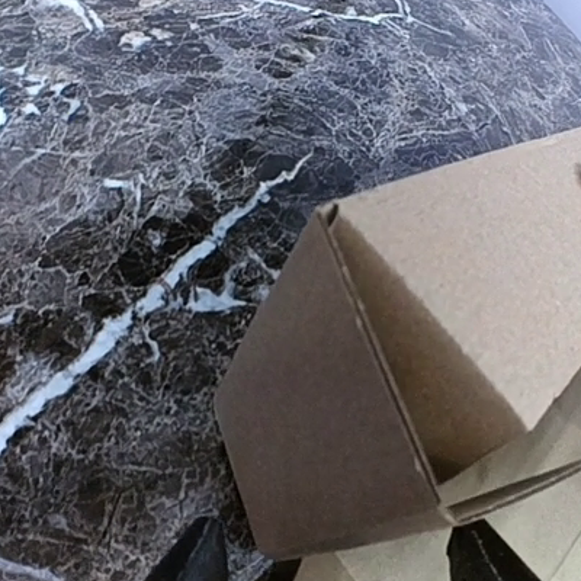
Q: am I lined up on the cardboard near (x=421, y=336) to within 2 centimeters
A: No.
